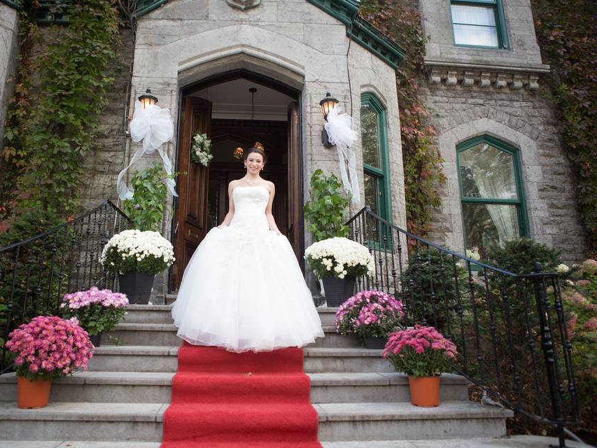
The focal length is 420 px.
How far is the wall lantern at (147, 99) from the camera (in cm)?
542.2
